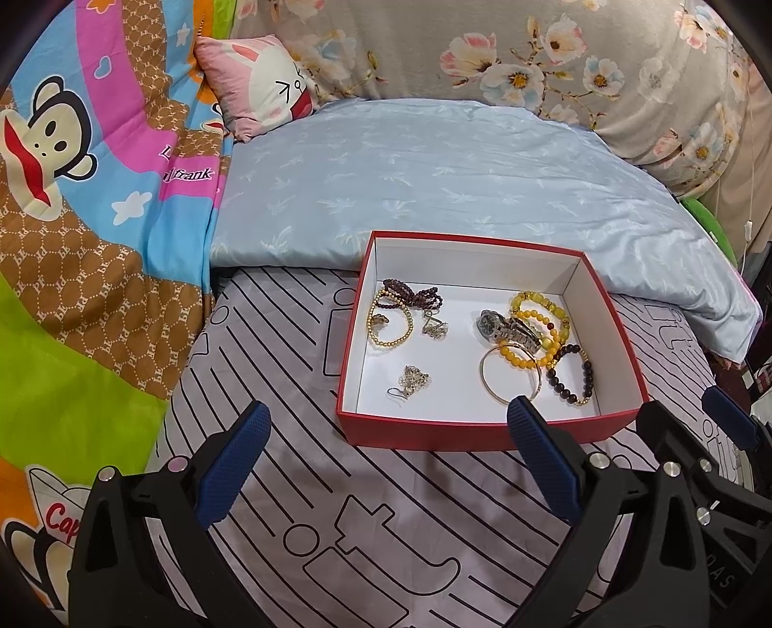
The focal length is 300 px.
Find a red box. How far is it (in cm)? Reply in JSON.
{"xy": [475, 273], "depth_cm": 30.3}
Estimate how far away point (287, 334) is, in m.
0.276
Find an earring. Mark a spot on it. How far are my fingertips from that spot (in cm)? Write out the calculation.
Where the fingertips would meet: pixel (385, 391), depth ≈ 13.1 cm
Earring: pixel (414, 378), depth ≈ 24.5 cm
Ahead = object depth − fingertip depth = 24.5 − 13.1 = 11.4 cm
Right of the fingertips ≈ 2.4 cm
Down from the fingertips ≈ 2.0 cm
Total distance = √(ahead² + right² + down²) = √(11.4² + 2.4² + 2.0²) = 11.8 cm
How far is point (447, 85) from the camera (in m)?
0.751
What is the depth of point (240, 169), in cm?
46.7
